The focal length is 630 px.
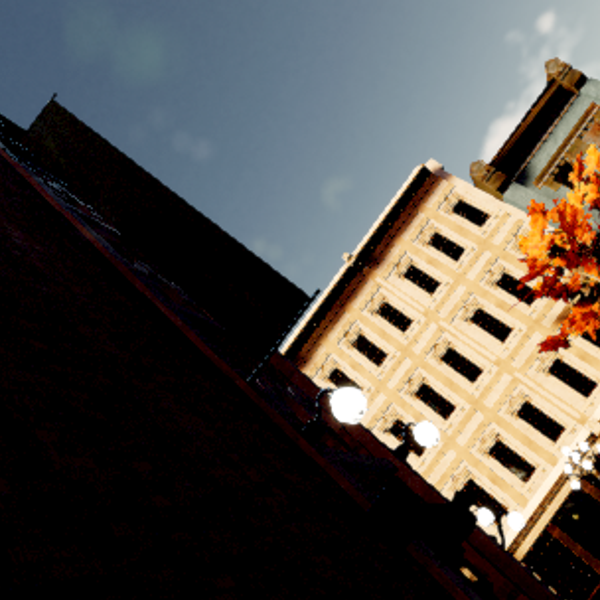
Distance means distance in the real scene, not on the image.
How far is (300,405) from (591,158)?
17404 mm

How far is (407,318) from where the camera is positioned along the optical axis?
25.1 metres

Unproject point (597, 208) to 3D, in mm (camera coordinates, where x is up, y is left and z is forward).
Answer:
(3196, -9608, 21532)

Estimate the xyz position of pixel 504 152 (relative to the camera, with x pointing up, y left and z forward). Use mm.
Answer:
(5725, -7633, 24183)

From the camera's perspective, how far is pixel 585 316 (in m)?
19.3

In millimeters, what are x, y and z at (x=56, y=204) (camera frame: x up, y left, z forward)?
(1224, 3068, 7572)

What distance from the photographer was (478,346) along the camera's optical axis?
23.8 metres

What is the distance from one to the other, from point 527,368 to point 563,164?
758cm

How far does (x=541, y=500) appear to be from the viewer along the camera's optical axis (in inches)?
859

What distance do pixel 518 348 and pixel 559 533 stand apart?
570 cm

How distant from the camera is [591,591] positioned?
832 inches

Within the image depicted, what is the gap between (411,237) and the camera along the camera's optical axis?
1009 inches

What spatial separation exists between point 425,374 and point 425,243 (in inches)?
197

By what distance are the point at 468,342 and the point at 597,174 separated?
23.4 ft

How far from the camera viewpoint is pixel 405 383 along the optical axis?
24.5 m

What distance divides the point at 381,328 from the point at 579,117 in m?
10.8

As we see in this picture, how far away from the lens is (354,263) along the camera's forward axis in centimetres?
2571

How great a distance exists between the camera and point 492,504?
893 inches
